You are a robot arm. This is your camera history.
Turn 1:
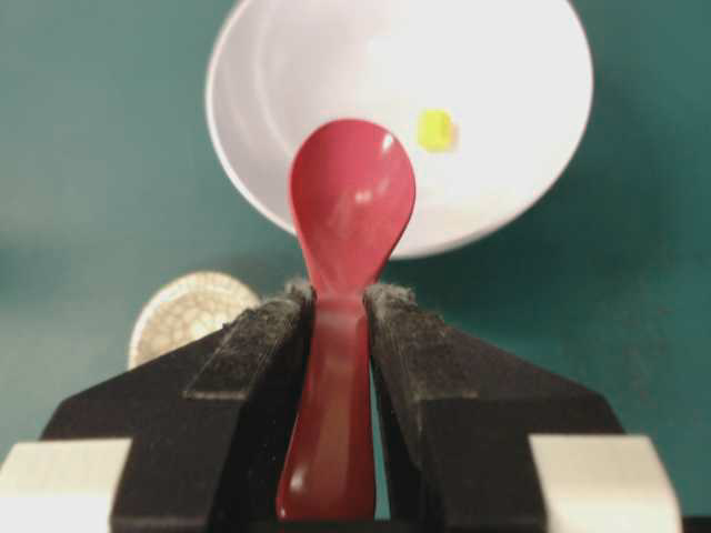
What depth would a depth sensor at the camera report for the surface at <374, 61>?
Somewhere near 36.1 cm.

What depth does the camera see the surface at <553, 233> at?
Depth: 34.3 cm.

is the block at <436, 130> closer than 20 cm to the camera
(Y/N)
N

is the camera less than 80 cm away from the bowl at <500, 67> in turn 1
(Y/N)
Y

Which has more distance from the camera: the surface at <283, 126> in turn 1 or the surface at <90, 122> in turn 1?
Farther: the surface at <90, 122> in turn 1

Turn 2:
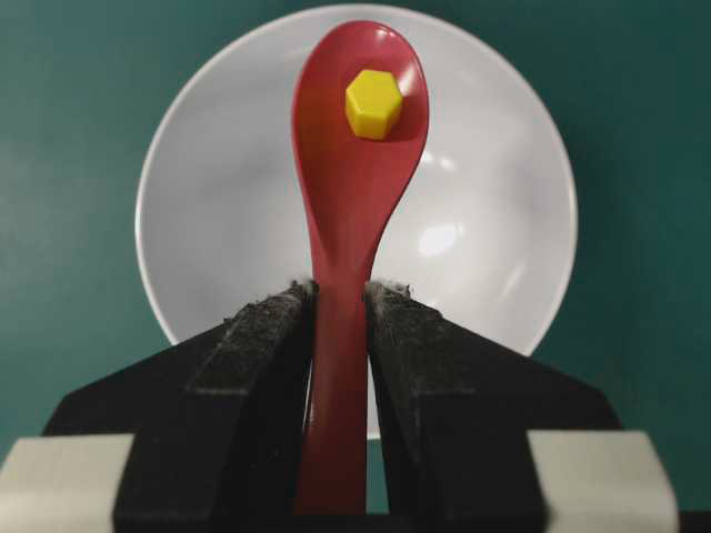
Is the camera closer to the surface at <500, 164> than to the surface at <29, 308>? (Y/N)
Y

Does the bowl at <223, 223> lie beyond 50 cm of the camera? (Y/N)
N

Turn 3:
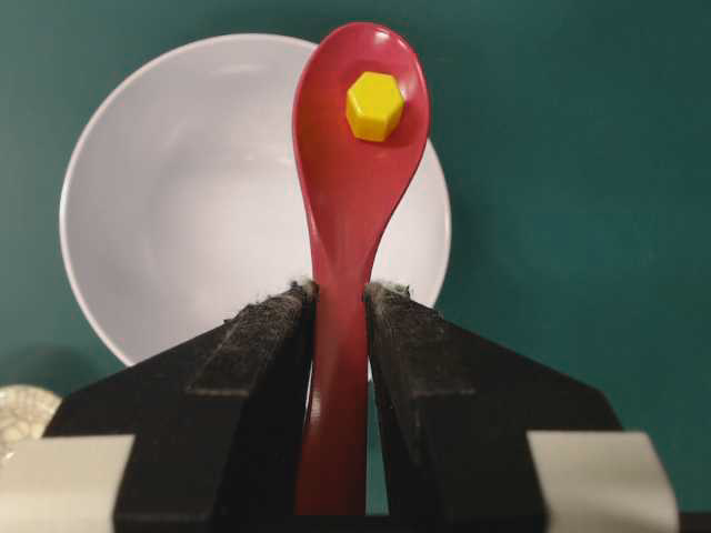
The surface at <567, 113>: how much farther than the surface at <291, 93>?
Around 6.7 cm deeper.

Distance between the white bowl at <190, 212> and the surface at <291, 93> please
That's roughly 7.2 cm.

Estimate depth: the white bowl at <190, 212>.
The white bowl at <190, 212> sits about 33.4 cm away.

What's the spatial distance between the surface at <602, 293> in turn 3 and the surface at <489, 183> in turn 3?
8.4 cm or so.

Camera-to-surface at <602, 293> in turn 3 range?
The surface at <602, 293> in turn 3 sits about 38.2 cm away.

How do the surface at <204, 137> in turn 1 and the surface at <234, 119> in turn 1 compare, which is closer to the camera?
That's the surface at <234, 119> in turn 1.

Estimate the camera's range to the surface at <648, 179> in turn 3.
39.6 cm or so.

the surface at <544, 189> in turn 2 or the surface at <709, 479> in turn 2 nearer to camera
The surface at <544, 189> in turn 2 is closer to the camera.

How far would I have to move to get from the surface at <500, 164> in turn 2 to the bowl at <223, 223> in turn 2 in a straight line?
roughly 11.2 cm

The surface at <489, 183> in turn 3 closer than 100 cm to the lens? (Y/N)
Y

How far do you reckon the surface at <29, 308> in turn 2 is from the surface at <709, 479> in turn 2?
Looks like 30.8 cm.

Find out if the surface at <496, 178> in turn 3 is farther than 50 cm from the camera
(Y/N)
N

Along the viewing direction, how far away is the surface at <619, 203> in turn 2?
Approximately 32.2 cm.

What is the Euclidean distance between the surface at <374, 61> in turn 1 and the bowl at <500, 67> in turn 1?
I'd say 6.3 cm.

